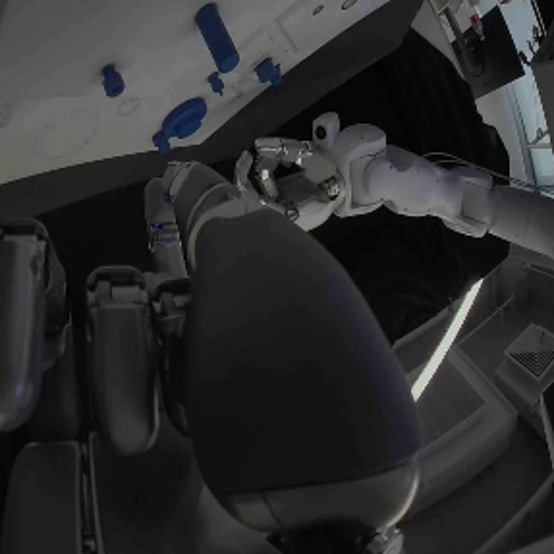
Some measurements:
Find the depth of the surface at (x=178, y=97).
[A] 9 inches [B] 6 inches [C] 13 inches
A
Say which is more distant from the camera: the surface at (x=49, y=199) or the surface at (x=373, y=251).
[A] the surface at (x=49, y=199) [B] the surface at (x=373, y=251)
B
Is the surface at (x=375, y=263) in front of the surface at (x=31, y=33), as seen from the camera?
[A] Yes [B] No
B
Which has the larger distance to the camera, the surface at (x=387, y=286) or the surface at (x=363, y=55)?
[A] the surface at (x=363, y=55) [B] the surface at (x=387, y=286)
B
